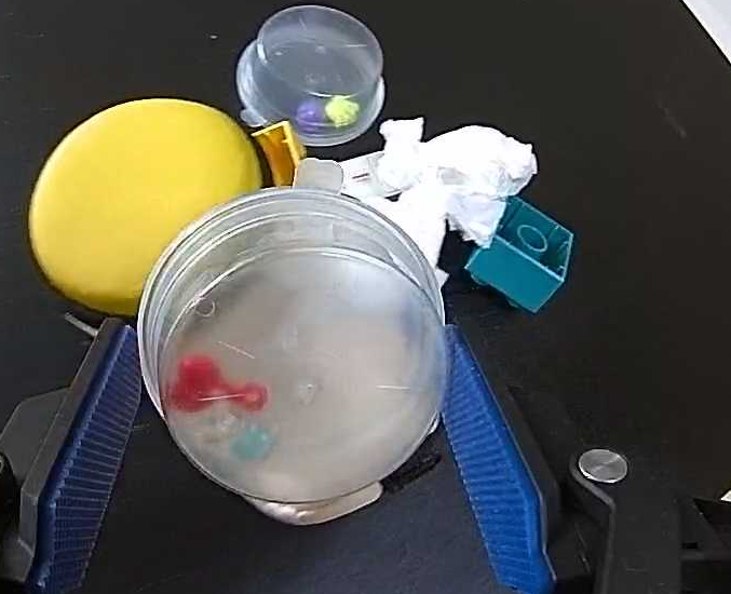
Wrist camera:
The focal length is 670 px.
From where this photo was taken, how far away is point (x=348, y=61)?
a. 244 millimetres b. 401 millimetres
a
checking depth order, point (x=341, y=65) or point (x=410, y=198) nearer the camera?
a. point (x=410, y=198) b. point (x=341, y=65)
a
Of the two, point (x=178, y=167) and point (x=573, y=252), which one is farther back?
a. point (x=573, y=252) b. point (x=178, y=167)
a
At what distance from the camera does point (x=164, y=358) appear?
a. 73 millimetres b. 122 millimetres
b
